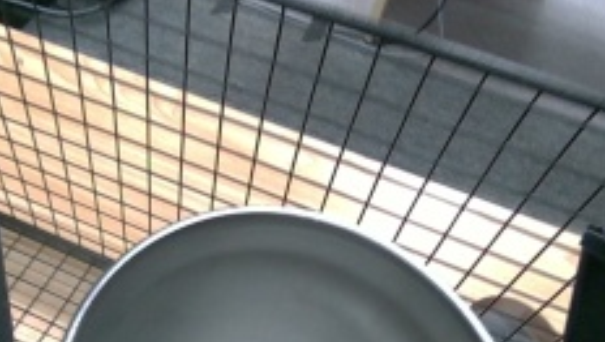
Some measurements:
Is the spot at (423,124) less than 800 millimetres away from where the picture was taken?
no
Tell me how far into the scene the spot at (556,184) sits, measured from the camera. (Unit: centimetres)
about 121.6 centimetres
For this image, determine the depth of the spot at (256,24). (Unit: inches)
about 51.7 inches
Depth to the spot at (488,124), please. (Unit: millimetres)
about 1416 millimetres
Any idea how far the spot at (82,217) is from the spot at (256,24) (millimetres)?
about 1096 millimetres
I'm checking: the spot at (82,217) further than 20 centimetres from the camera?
yes
